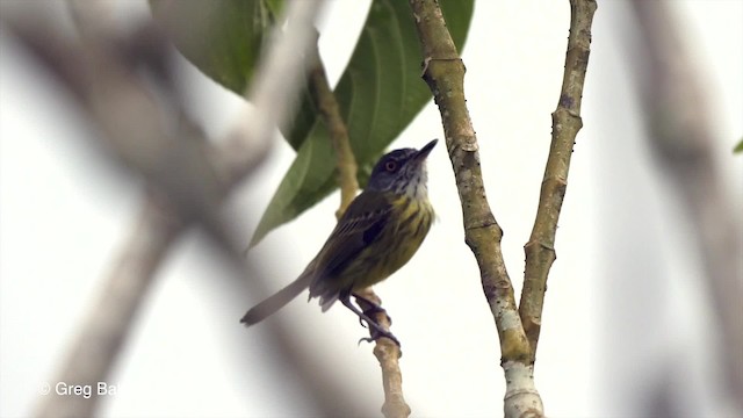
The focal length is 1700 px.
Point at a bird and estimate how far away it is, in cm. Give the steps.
Pixel: (366, 239)
Edges: (247, 325), (435, 139)
Span in pixels = √((435 − 247)² + (325 − 139)²) = 264 px
Physical span ≈ 9.3 cm
Depth = focal length × physical span ÷ span in pixels = 1700 × 9.3 ÷ 264 = 59.9 cm
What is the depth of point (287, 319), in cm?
27.7
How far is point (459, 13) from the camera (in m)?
0.53
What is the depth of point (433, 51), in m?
0.38
